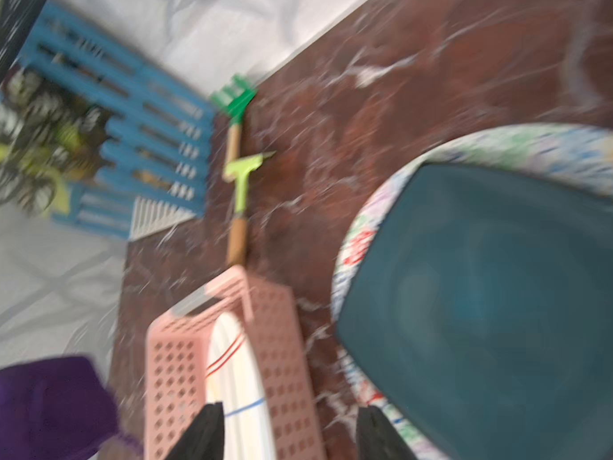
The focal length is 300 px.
Does the point at (129, 291) fall at a range of less than 1000 millimeters from the camera?
Yes
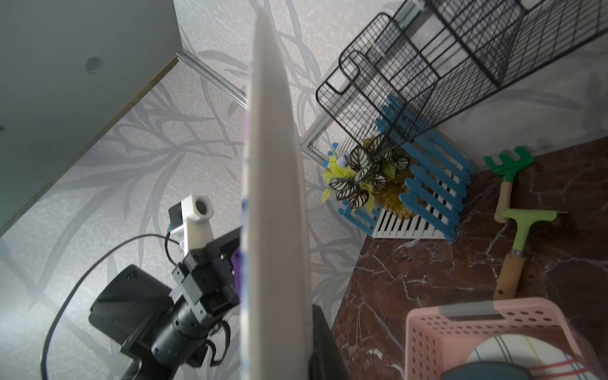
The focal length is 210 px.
Does the point at (174, 344) fall at a range of less than 100 millimeters from the camera?
No
